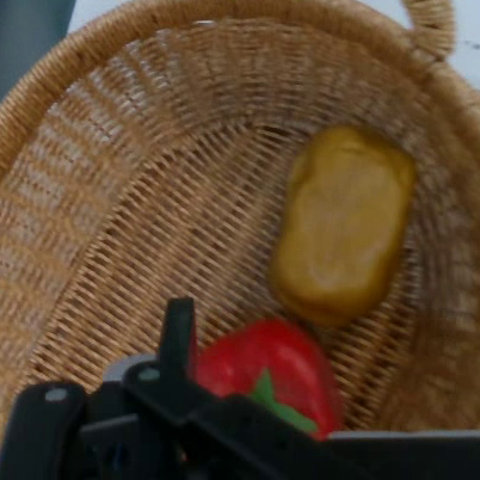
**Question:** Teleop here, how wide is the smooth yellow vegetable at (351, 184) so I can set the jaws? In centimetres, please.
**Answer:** Probably around 5.0 centimetres.

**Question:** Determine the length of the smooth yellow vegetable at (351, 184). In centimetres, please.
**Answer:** I'd guess 8.5 centimetres.

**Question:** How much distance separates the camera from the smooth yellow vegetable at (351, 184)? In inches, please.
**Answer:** Approximately 12.2 inches.

